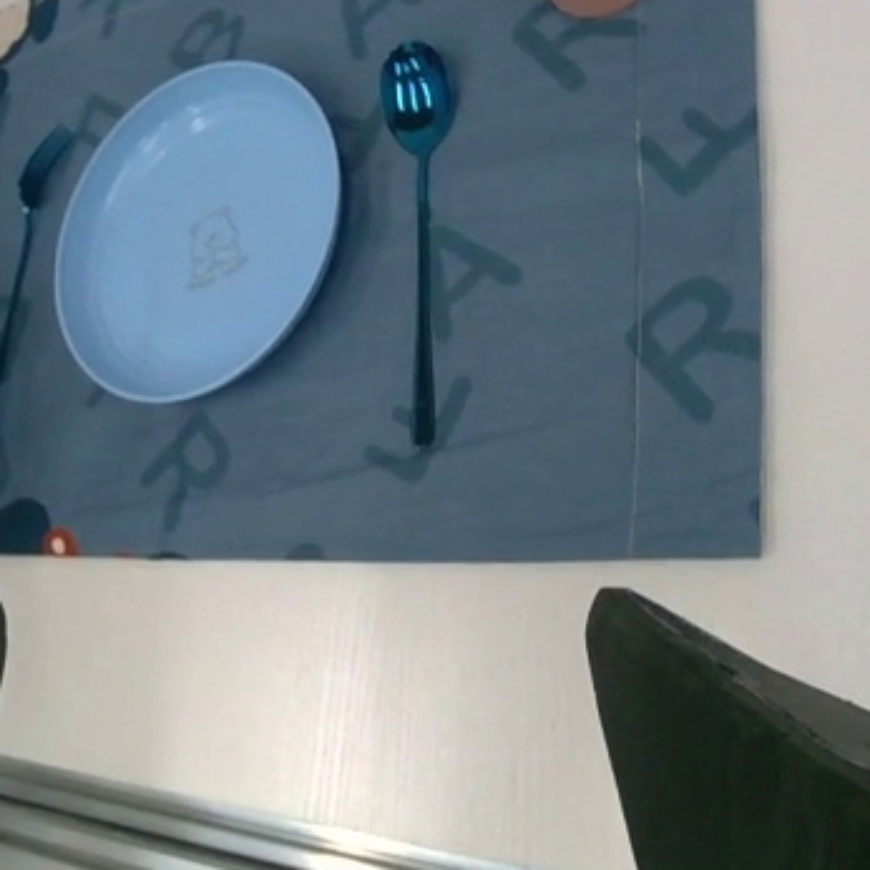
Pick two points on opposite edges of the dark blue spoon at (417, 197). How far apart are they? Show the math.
Actual size: about 20.4 cm
Edge pixels: (417, 41), (417, 446)
Size in the image = 446 - 41 = 405 px
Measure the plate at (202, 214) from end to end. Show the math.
Actual size: about 19.7 cm
Edge pixels: (118, 392), (279, 71)
Size in the image = sqrt((279 - 118)^2 + (392 - 71)^2) = 359 px
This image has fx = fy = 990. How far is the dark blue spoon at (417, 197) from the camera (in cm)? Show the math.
Depth = focal length * actual size / size in the image = 990 * 20.4 / 405 = 49.9 cm
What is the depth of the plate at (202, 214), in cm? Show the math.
Depth = focal length * actual size / size in the image = 990 * 19.7 / 359 = 54.3 cm
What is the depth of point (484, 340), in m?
0.462
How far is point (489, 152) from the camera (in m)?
0.481
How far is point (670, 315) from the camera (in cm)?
41.7
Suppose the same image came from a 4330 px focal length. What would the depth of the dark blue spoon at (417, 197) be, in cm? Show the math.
Depth = focal length * actual size / size in the image = 4330 * 20.4 / 405 = 218.1 cm
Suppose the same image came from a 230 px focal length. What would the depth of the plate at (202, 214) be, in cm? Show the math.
Depth = focal length * actual size / size in the image = 230 * 19.7 / 359 = 12.6 cm
